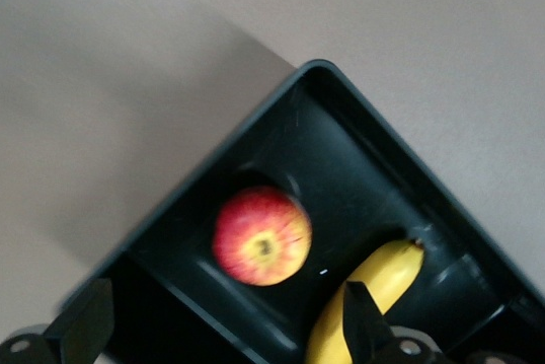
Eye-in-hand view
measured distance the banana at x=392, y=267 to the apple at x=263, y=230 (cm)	12.3
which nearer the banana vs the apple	apple
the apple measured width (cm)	7.2
